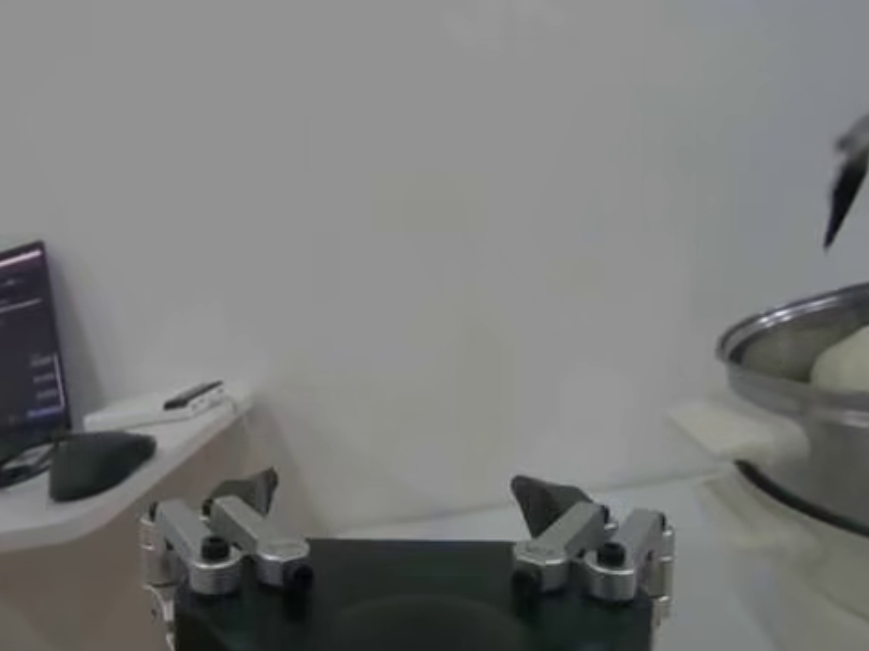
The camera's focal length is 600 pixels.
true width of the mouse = 6.9 cm
